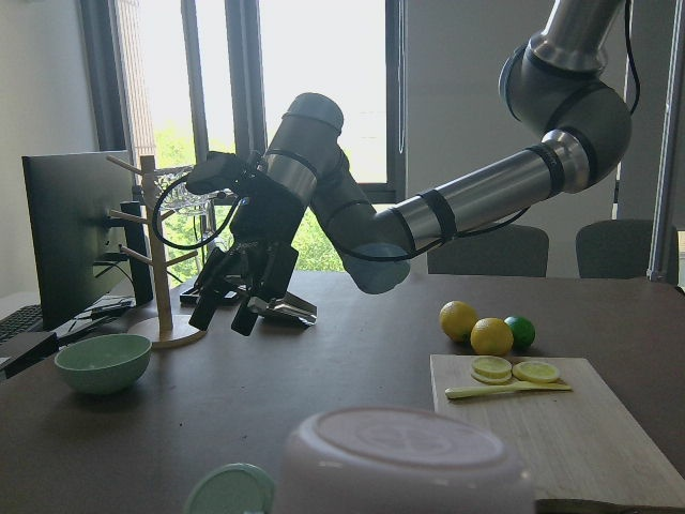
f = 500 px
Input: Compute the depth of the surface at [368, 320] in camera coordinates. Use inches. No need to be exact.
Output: around 40 in
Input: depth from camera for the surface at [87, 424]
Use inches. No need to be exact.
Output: around 26 in
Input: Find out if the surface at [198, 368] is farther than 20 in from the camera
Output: yes
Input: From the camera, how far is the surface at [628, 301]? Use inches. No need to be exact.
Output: around 43 in
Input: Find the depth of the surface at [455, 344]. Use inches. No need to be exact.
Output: around 35 in
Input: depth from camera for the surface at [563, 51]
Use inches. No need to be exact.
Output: around 24 in
